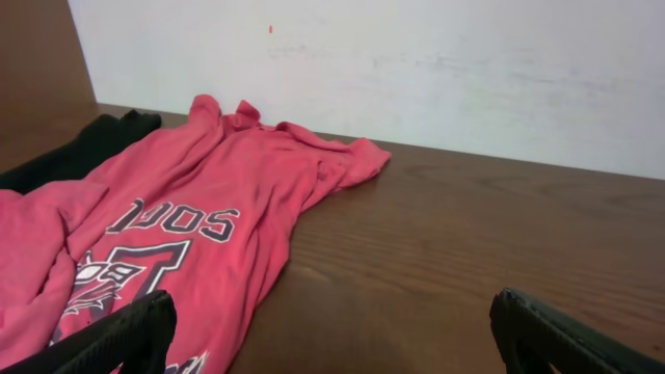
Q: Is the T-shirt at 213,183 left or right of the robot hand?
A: left
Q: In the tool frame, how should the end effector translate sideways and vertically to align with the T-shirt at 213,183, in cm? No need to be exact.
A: left by 14 cm, then down by 10 cm
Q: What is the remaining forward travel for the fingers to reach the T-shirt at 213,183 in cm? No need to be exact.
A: 29 cm
